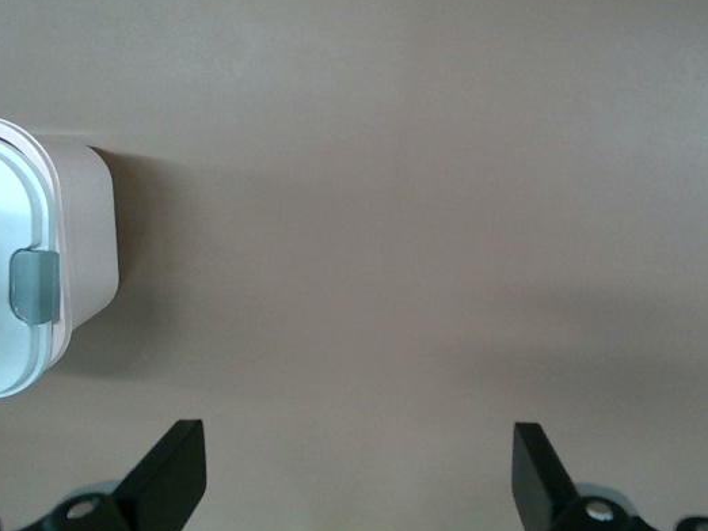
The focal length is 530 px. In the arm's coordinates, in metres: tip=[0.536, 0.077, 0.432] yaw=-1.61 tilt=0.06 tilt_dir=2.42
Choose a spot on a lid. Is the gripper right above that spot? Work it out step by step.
Lid: at (11, 291)
Spot straight below the gripper: (401, 235)
Gap right in the picture: about -0.331 m
Gap up in the picture: about -0.023 m
Picture right, in the arm's axes = (cos(yaw), sin(yaw)) = (cos(-1.61), sin(-1.61)) = (-0.039, -0.999)
Picture up, in the arm's axes = (-sin(yaw), cos(yaw)) = (0.999, -0.039)
Move = gap right * picture right + gap up * picture up = -0.331 * (-0.039, -0.999) + (-0.023) * (0.999, -0.039) = (-0.010, 0.332) m
Goal = tip + move = (0.536, 0.077) + (-0.010, 0.332) = (0.526, 0.409) m
Distance to move = sqrt((-0.010)^2 + 0.332^2) = 0.332 m
Lined up (within 0.02 m)? 0.332 >= 0.02, so no
